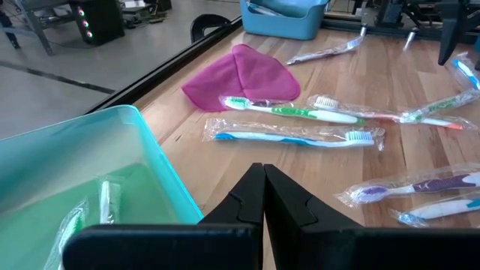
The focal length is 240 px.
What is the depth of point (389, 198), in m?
0.227
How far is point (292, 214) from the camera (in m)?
0.064
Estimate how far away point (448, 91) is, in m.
0.384
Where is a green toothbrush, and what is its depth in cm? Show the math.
Location: (235, 102)
Endpoints: (222, 100), (363, 121)
Size in the image = √((363 - 222)² + (121 - 100)²) = 143 px
True size ≈ 19.4 cm
Depth = focal length × true size / size in the image = 240 × 19.4 / 143 = 32.6 cm
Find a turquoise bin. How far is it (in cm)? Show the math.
Location: (297, 26)
Endpoints: (242, 19), (322, 19)
Size in the image = 322 - 242 = 80 px
True size ≈ 18.7 cm
Depth = focal length × true size / size in the image = 240 × 18.7 / 80 = 56.1 cm
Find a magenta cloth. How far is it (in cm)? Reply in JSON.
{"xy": [247, 74], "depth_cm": 41.1}
